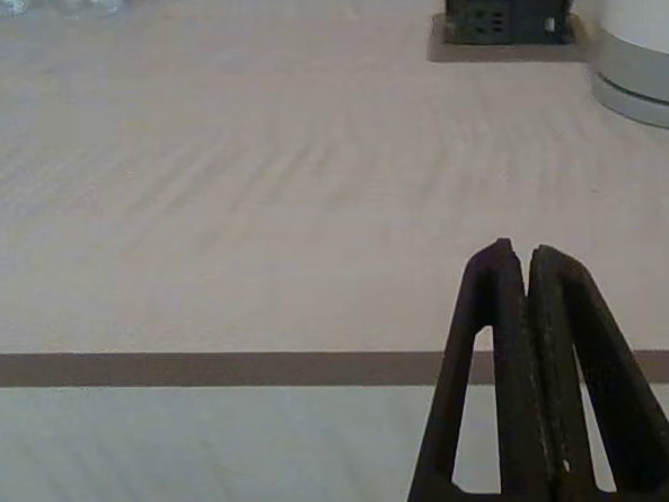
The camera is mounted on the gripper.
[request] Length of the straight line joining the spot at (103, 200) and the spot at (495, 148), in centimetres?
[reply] 23.0
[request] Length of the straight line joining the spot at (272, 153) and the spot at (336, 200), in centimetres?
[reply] 7.3
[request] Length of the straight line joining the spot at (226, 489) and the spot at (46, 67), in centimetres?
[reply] 41.5
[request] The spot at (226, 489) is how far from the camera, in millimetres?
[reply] 355
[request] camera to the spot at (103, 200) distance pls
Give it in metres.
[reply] 0.445
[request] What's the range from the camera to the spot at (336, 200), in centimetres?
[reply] 41.9
